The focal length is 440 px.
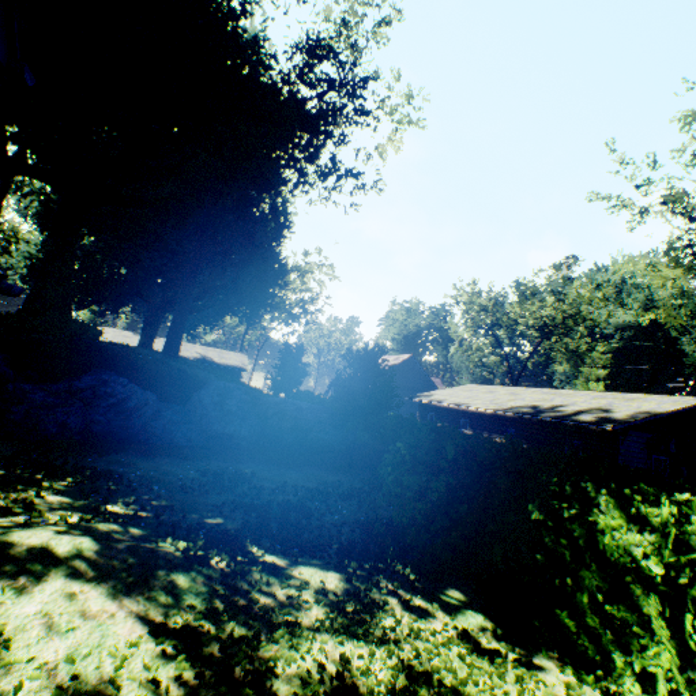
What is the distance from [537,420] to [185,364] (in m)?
19.3

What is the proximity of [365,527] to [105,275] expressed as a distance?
41403 millimetres

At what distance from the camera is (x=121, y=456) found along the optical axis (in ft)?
42.2

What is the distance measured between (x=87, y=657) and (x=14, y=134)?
31.4m

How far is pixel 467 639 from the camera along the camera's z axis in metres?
6.03

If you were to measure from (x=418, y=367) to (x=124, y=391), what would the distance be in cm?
5433

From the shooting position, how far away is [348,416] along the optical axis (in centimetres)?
1803

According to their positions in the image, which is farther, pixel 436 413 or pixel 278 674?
pixel 436 413

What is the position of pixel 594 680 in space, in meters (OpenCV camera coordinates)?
(2.93, 3.93, 5.38)

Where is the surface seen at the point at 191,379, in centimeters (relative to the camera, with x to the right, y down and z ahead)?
(-666, 130, 1874)

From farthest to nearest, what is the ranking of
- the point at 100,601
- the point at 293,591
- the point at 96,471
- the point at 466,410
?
the point at 466,410 > the point at 96,471 > the point at 293,591 > the point at 100,601

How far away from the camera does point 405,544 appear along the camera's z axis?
8.45 m

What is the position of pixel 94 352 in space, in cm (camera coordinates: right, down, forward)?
(-945, 12, 1642)

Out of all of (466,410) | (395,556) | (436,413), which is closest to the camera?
(395,556)

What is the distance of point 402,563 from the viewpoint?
314 inches

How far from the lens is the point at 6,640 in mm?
4102

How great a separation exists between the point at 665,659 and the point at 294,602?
13.9ft

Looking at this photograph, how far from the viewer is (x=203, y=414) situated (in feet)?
58.1

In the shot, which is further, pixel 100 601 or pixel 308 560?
pixel 308 560

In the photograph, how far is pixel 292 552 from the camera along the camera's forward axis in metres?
7.76

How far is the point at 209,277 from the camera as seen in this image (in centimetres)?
4473

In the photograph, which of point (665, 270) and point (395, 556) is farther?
point (665, 270)

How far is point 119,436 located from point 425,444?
10988 millimetres
